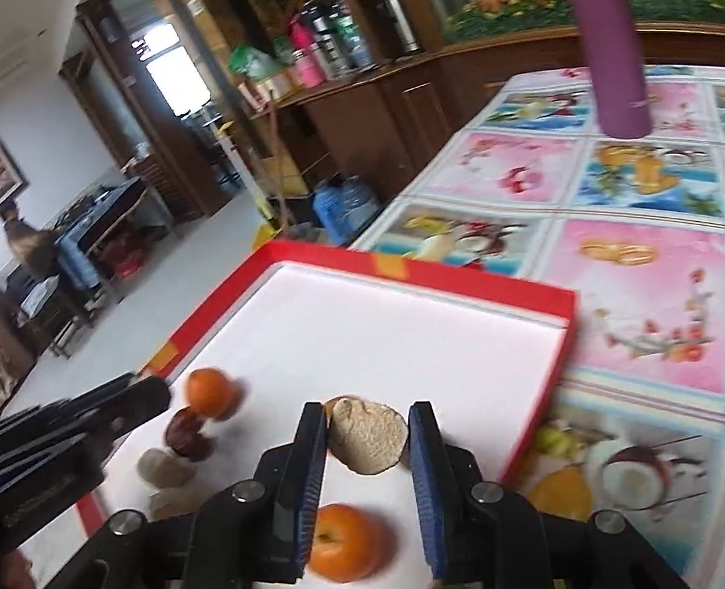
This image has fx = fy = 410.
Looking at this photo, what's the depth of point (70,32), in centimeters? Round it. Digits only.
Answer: 266
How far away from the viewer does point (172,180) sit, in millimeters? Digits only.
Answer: 3497
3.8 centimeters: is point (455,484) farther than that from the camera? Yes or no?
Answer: Yes
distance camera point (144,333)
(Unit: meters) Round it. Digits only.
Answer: 2.35
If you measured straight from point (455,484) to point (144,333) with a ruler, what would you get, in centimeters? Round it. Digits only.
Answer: 269
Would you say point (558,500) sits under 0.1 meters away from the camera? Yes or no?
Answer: No
